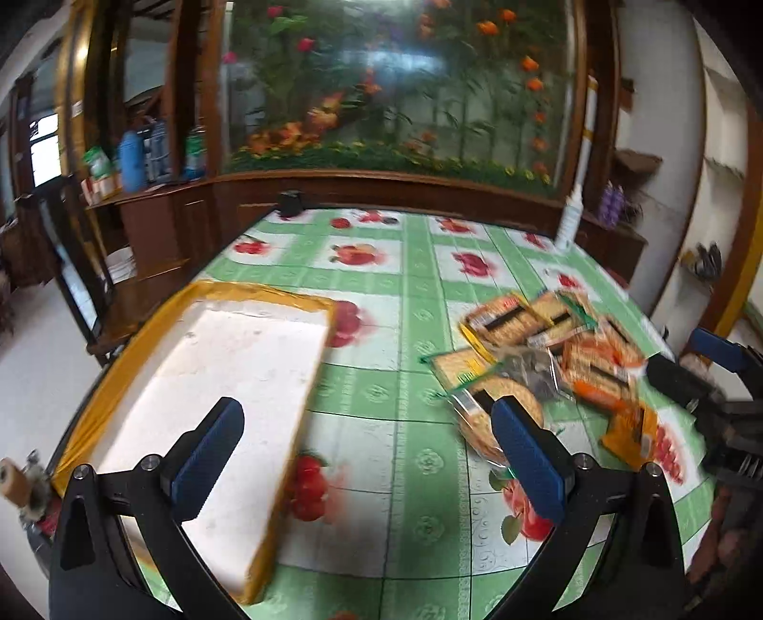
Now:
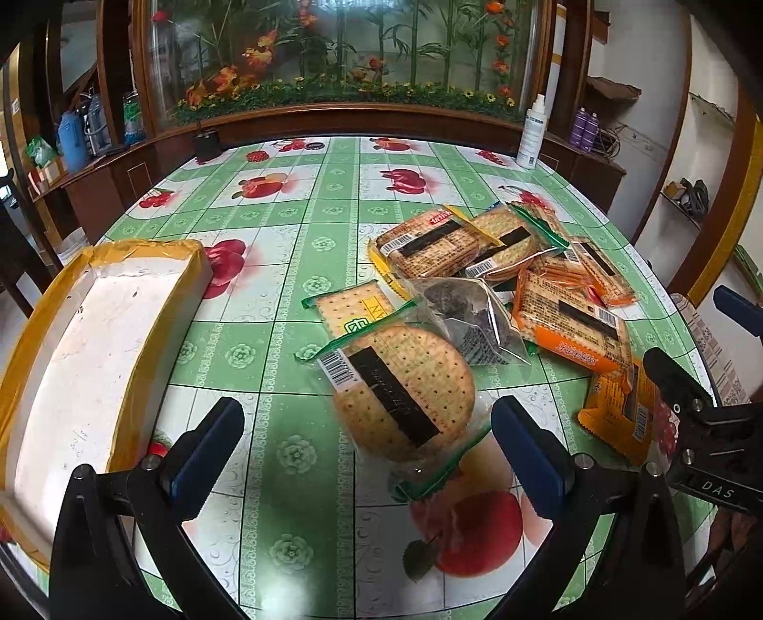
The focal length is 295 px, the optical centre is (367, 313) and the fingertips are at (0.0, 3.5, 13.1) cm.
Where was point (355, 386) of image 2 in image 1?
[478, 412]
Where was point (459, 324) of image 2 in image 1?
[533, 376]
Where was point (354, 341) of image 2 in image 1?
[472, 385]
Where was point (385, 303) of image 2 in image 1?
[480, 362]
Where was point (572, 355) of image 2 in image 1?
[598, 399]
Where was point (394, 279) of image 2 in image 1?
[481, 346]
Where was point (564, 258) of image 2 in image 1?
[594, 333]
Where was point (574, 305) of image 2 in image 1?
[600, 367]
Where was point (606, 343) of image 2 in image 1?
[621, 391]
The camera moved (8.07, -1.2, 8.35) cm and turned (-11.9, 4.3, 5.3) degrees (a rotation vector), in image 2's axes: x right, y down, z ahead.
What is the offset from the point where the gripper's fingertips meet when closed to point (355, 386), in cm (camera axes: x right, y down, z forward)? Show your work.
Match in image 1: (478, 412)
Lens distortion: too large to triangulate
Estimated depth: about 14.2 cm
Right of the camera = (x - centre x) * depth / focal length = (355 - 367) * 14.2 / 295 = -0.6 cm
Down from the camera = (y - centre y) * depth / focal length = (386 - 313) * 14.2 / 295 = 3.5 cm
Offset = (right, down, depth) - fingertips = (-0.6, 3.5, 14.2) - (0.0, 3.5, 13.1) = (-0.6, 0.0, 1.1) cm
Is that point where the fingertips would close? maybe
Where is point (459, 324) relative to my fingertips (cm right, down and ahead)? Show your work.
Match in image 1: (533, 376)
Lens distortion: too large to triangulate
Estimated depth: about 16.1 cm
Right of the camera: about 5.2 cm
Down from the camera: about 0.6 cm
Offset = (right, down, depth) - fingertips = (5.2, 0.6, 16.1) - (0.0, 3.5, 13.1) = (5.2, -2.9, 3.0) cm
Is that point where the fingertips would close? no
